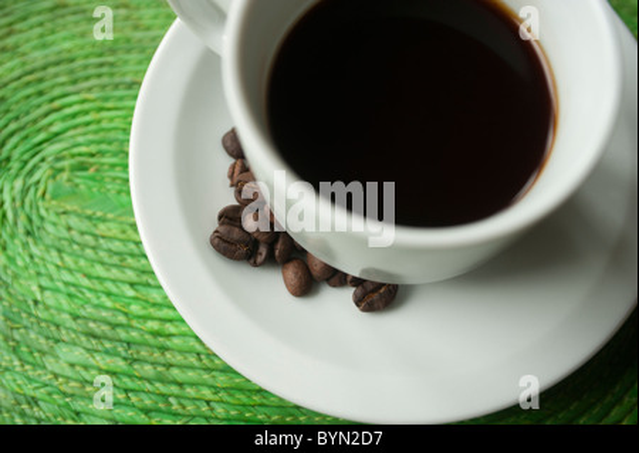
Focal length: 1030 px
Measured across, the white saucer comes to 13 cm.
